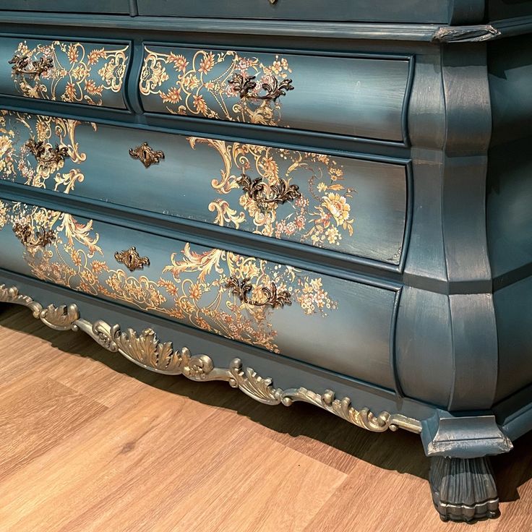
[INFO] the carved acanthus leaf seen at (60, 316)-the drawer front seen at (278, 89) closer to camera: drawer front
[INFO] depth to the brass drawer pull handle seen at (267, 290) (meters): 2.05
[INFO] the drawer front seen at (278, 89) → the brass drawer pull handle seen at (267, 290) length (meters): 0.37
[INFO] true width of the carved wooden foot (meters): 0.13
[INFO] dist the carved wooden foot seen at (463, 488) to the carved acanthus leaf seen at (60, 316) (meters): 0.98
